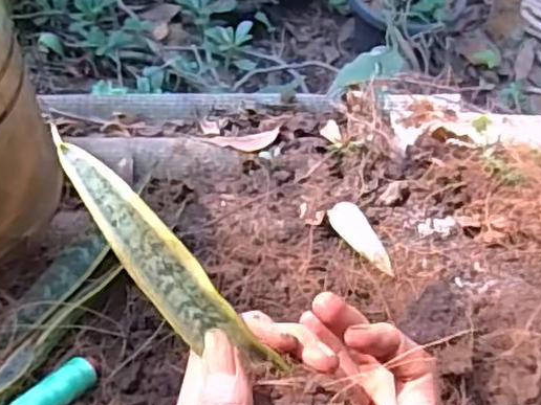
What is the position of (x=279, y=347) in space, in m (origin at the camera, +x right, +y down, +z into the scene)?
(0.004, 0.060, 0.276)

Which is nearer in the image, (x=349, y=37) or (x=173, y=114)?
(x=173, y=114)

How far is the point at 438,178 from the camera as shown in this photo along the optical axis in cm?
48.5

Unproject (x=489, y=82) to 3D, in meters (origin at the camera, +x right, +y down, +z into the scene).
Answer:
(0.659, -0.364, 1.994)

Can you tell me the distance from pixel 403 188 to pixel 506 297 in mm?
112

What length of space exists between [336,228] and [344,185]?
44 mm

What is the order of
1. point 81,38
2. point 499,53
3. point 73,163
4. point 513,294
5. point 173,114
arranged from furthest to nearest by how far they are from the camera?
1. point 499,53
2. point 81,38
3. point 173,114
4. point 513,294
5. point 73,163

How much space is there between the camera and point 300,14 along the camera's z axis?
2.113 metres

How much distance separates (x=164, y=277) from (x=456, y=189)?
0.905 feet

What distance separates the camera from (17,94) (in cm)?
42.4

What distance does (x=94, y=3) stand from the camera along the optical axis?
1814 mm

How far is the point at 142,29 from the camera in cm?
192.2

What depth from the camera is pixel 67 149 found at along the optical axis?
287mm

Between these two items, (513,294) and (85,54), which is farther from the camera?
(85,54)

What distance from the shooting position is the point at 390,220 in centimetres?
49.1

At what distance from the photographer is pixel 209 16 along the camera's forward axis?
1825 mm

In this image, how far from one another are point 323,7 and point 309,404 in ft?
6.551

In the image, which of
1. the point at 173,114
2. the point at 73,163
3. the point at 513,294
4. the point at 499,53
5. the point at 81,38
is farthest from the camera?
the point at 499,53

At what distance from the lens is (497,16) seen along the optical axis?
6.951ft

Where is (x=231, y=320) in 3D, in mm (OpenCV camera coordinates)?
(-16, 49, 277)

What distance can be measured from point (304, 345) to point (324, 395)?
22 mm

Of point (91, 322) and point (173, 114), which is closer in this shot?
point (91, 322)

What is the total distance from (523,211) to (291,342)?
25.4 centimetres
